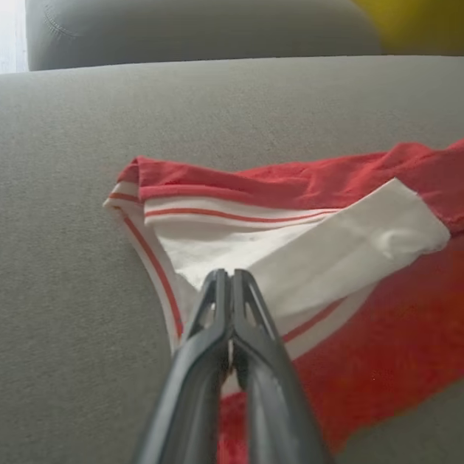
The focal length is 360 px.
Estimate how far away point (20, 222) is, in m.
0.20
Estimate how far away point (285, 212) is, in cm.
19.6
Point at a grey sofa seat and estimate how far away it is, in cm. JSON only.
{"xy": [108, 14], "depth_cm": 46.6}
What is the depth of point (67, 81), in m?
0.31
